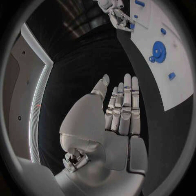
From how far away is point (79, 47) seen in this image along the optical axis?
45.61 inches

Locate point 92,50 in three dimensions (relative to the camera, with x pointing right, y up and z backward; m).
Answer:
(-0.120, 0.766, -0.963)

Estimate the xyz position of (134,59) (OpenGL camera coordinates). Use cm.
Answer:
(23.6, 20.2, -28.2)

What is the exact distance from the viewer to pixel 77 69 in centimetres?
86.3

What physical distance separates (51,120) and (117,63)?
1181mm

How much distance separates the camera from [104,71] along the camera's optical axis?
714 millimetres

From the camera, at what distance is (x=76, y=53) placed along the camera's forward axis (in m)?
1.081

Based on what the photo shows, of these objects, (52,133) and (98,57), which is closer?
(52,133)

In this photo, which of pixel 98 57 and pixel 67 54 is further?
pixel 67 54

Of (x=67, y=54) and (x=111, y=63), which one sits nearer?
(x=111, y=63)

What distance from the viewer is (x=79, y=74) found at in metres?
0.809

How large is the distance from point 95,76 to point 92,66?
0.174 metres

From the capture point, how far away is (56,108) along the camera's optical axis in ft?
2.260

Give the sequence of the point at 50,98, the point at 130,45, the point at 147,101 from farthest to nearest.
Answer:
the point at 50,98 → the point at 130,45 → the point at 147,101

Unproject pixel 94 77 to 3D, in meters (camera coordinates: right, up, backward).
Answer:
(-0.046, 0.216, -0.716)

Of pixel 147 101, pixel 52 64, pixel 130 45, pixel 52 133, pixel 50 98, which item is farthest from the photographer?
pixel 52 64

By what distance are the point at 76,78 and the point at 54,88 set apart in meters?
0.479

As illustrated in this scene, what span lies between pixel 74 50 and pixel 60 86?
2.935 ft

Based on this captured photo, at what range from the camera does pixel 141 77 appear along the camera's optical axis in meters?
0.244

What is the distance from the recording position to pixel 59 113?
0.654m

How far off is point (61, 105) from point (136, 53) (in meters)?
0.930

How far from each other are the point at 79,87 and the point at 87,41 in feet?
3.948

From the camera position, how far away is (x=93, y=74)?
742mm
